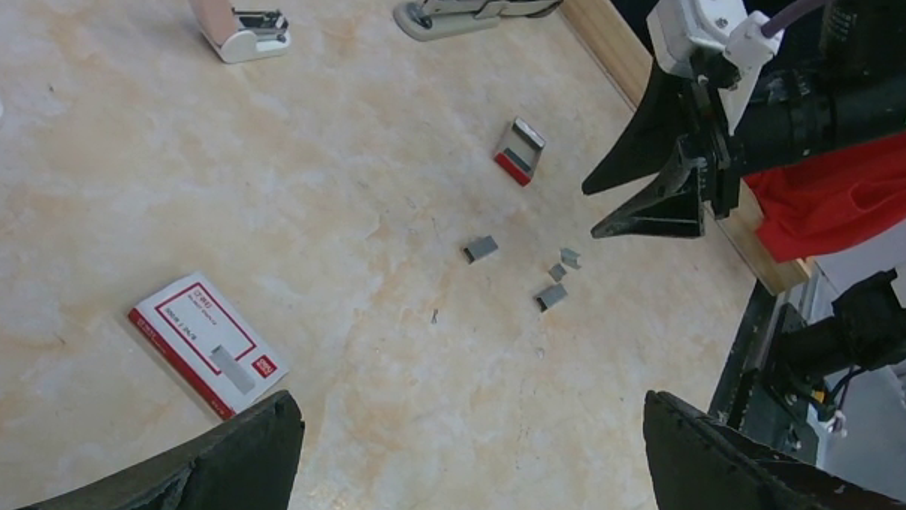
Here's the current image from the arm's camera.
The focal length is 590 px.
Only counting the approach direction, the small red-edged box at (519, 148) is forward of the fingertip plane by 39.9 cm.
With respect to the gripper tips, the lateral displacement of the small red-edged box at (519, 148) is 4.1 cm right.
